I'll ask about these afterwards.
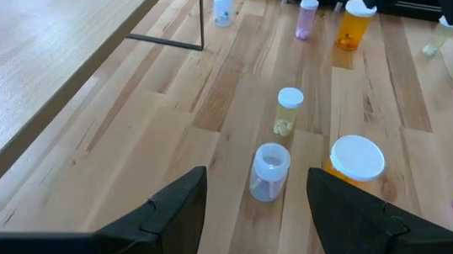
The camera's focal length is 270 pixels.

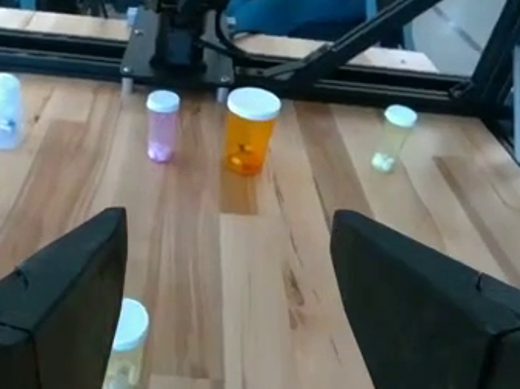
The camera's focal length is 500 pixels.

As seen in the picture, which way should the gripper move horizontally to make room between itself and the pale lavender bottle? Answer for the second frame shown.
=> Right.
